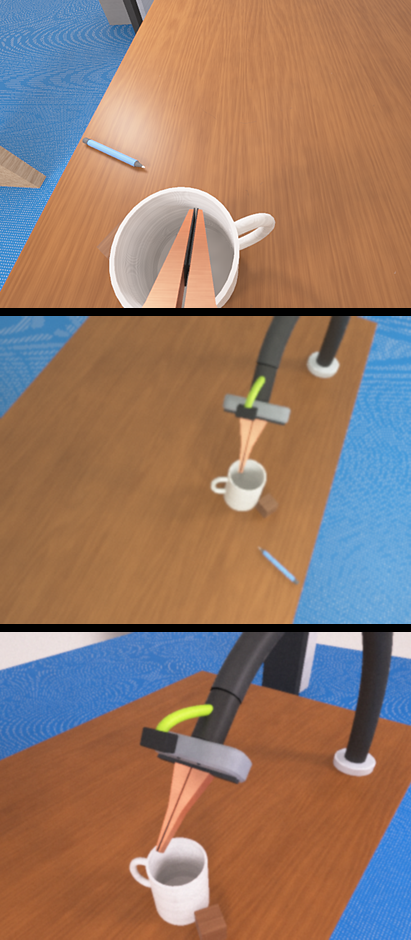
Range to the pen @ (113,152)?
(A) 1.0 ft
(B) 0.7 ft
(A)
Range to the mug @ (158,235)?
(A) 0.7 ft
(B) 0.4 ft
(A)
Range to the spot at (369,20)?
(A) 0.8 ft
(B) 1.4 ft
(B)
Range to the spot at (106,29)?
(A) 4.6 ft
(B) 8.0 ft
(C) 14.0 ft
(B)
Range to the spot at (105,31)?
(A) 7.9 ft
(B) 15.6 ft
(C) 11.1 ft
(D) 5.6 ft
(A)
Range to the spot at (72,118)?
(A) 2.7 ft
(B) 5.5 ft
(B)
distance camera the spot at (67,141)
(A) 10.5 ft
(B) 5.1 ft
(B)
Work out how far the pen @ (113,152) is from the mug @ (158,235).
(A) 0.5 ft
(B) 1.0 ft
(A)
